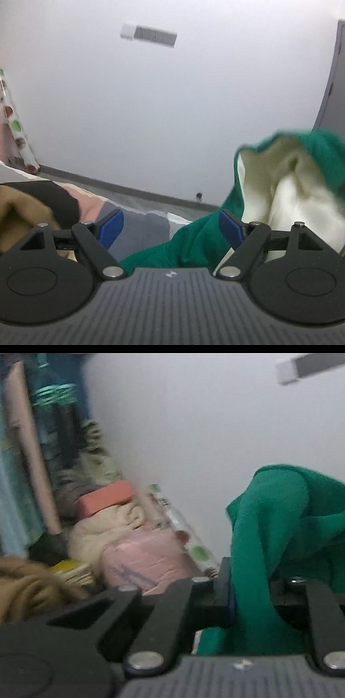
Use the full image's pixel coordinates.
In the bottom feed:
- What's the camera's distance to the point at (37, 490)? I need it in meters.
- Looks like 1.598 m.
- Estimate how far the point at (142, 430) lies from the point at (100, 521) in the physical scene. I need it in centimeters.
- About 61.5 cm, straight-line.
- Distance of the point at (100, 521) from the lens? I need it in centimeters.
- It's about 187.7 cm away.
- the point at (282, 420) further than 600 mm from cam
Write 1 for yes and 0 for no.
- 1
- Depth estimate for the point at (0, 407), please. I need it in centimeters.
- Its depth is about 151.7 cm.
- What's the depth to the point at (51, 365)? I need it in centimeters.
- Roughly 188.0 cm.
